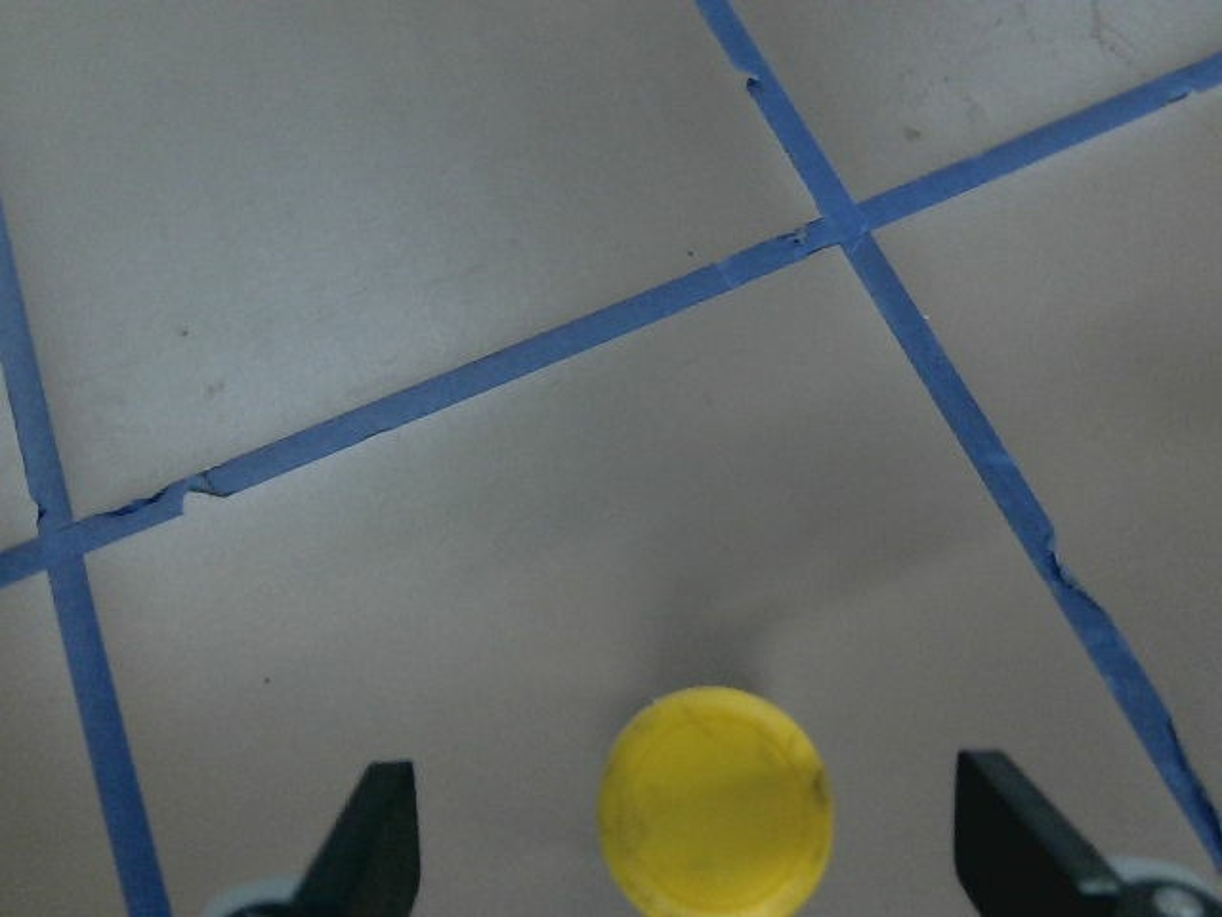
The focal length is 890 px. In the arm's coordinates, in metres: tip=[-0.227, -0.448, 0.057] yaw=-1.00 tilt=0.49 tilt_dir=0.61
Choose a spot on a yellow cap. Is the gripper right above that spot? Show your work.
Yellow cap: at (715, 803)
Where the gripper would land: (680, 778)
Gap right in the picture: about 0.005 m
Gap up in the picture: about -0.005 m
Picture right, in the arm's axes = (cos(yaw), sin(yaw)) = (cos(-1.00), sin(-1.00)) = (0.540, -0.841)
Picture up, in the arm's axes = (-sin(yaw), cos(yaw)) = (0.841, 0.540)
Move = gap right * picture right + gap up * picture up = 0.005 * (0.540, -0.841) + (-0.005) * (0.841, 0.540) = (-0.002, -0.007) m
Target = tip + move = (-0.227, -0.448) + (-0.002, -0.007) = (-0.229, -0.455) m
Length of the move = sqrt((-0.002)^2 + (-0.007)^2) = 0.007 m
Lined up (within 0.02 m)? 0.007 < 0.02, so yes
